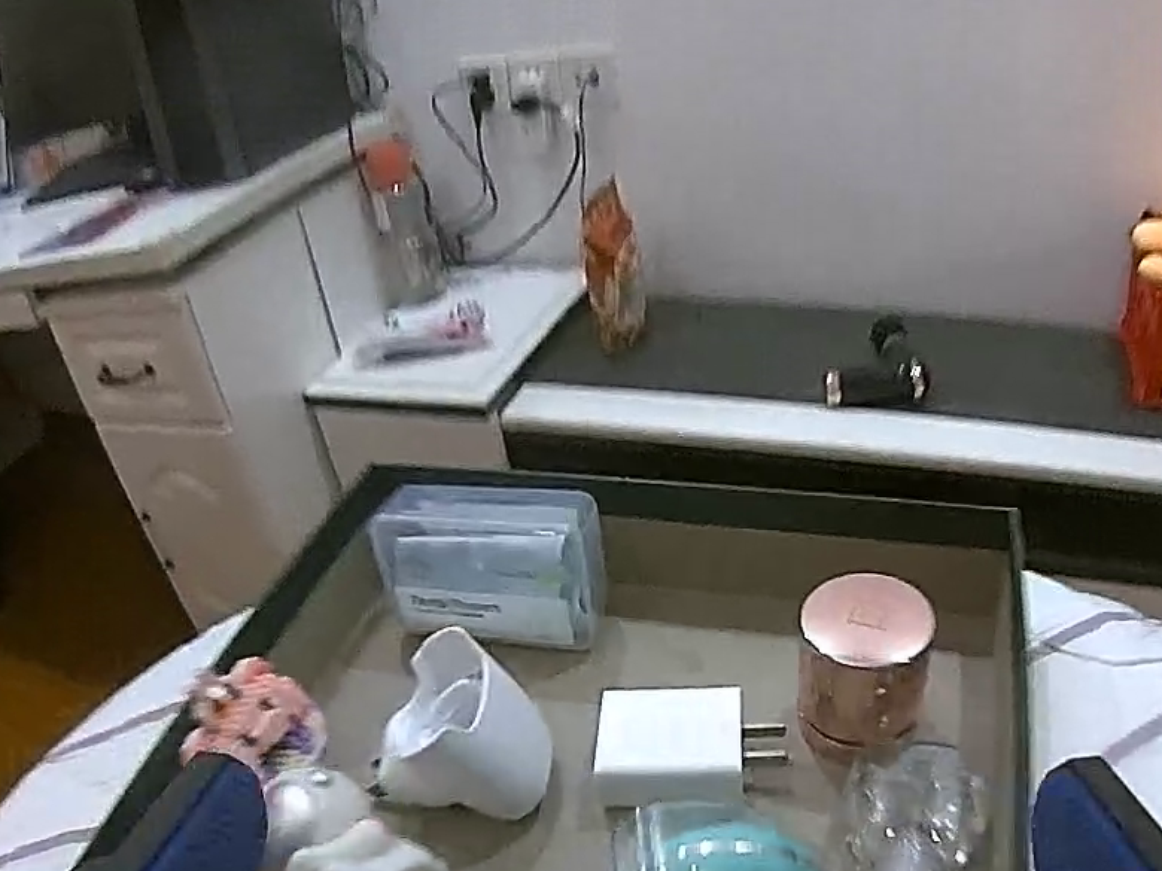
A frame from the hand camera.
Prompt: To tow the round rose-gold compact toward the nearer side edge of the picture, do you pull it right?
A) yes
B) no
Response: A) yes

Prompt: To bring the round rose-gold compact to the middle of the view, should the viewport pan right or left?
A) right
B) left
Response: A) right

